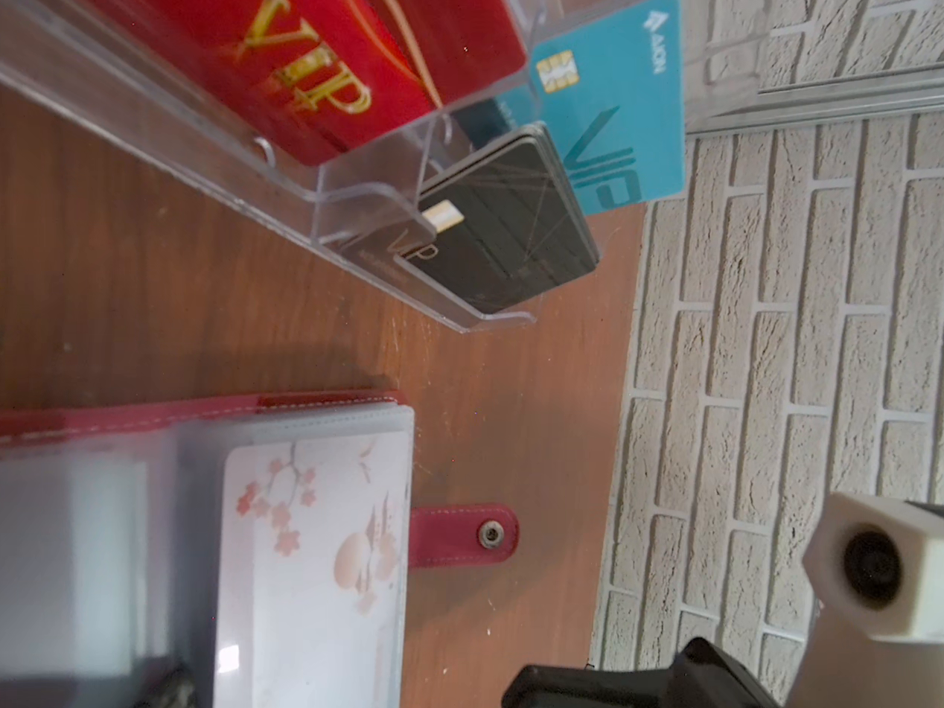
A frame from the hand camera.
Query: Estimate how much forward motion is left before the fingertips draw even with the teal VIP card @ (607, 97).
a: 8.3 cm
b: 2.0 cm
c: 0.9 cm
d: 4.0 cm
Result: a
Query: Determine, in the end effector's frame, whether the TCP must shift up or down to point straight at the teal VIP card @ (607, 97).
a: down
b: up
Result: b
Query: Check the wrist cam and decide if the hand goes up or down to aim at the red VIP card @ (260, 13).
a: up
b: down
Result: a
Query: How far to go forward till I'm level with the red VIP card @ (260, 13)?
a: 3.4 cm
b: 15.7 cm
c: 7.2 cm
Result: a
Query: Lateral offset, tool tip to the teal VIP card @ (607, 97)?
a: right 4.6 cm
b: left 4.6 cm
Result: a
